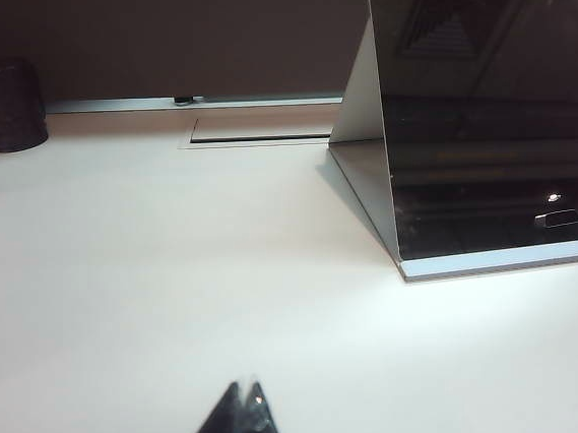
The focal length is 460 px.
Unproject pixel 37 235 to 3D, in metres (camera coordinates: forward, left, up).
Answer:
(0.394, 0.215, -0.016)

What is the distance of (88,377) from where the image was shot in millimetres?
267

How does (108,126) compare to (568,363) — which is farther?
(108,126)

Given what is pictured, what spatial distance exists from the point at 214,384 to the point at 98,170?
1.076ft

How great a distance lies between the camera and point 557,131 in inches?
14.91

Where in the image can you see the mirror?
[491,116]

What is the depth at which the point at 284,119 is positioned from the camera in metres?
0.634

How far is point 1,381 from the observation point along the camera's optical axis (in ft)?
0.866

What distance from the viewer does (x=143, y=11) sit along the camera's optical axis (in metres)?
0.600

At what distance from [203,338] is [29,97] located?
0.426 meters

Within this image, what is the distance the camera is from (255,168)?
504 millimetres

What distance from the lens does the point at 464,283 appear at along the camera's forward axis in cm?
33.6

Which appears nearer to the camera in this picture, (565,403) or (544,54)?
(565,403)

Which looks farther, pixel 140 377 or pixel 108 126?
pixel 108 126

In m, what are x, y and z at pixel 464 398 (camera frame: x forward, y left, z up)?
(0.252, -0.096, -0.100)

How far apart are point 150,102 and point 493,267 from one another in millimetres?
530

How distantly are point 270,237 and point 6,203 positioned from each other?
26.1 cm

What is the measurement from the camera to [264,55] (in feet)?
2.115
